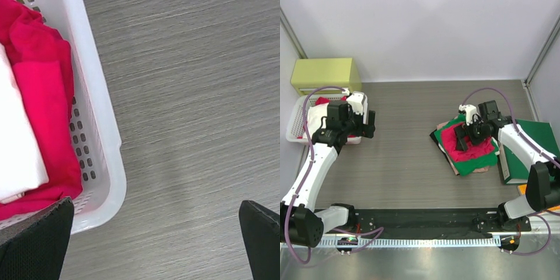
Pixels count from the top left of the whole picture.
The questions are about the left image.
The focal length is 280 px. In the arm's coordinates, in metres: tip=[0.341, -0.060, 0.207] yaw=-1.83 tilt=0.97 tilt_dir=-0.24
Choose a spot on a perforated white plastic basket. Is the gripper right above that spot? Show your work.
Perforated white plastic basket: at (99, 127)
Going straight down, the gripper lands at: (163, 200)
Gap right in the picture ≈ -0.055 m
Gap up in the picture ≈ 0.064 m
Picture right, in the arm's axes = (cos(yaw), sin(yaw)) = (cos(-1.83), sin(-1.83)) = (-0.256, -0.967)
Picture up, in the arm's axes = (-sin(yaw), cos(yaw)) = (0.967, -0.256)
Move = gap right × picture right + gap up × picture up = -0.055 × (-0.256, -0.967) + 0.064 × (0.967, -0.256) = (0.076, 0.037) m
Goal = tip + move = (0.341, -0.060) + (0.076, 0.037) = (0.417, -0.023) m
Length of the move = √(0.076² + 0.037²) = 0.085 m
Lined up (within 0.02 m)? 0.085 ≥ 0.02, so no
